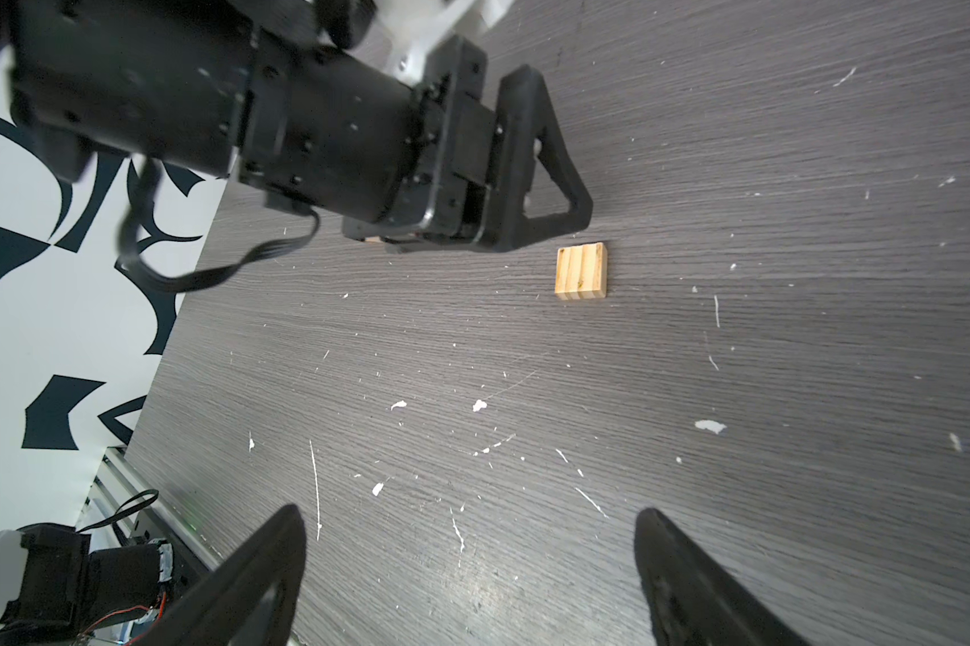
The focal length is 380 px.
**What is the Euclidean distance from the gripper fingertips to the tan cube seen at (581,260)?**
It's 175 mm.

